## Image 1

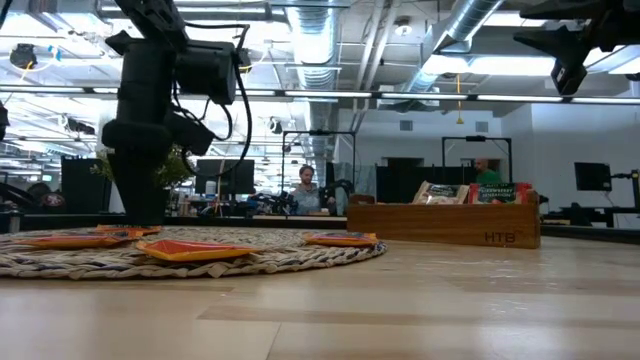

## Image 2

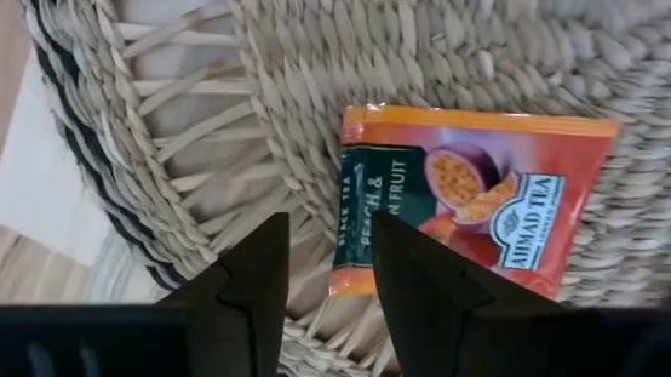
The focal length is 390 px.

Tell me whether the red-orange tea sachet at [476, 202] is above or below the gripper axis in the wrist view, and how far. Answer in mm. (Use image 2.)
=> up: 5
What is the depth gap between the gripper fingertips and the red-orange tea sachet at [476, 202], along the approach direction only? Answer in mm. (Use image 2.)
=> 6
